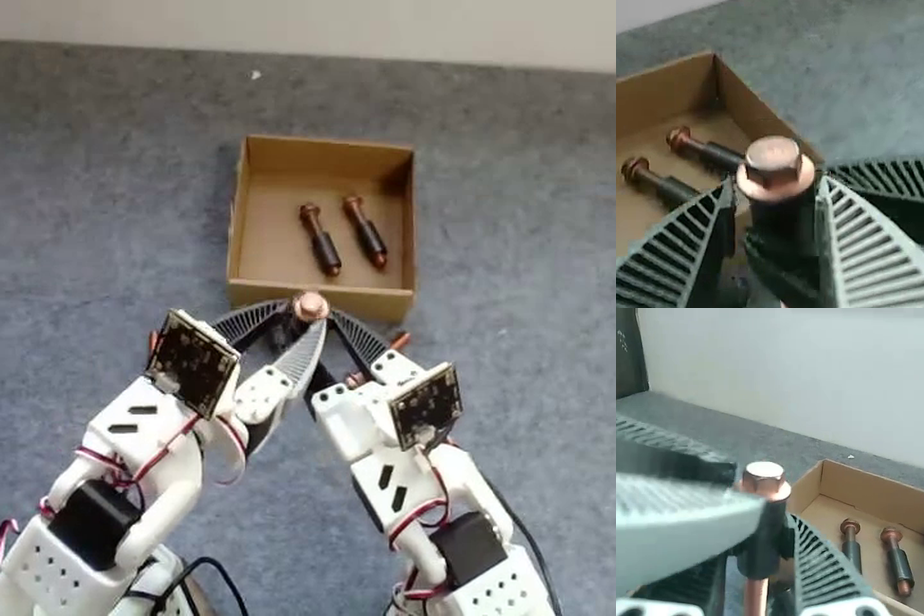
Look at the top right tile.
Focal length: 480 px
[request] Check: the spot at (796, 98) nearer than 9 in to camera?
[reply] No
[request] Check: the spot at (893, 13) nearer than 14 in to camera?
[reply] No
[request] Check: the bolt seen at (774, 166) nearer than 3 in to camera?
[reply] No
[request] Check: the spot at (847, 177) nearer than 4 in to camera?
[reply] No
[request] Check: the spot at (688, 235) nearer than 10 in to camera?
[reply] Yes
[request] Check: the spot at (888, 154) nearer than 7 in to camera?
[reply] No
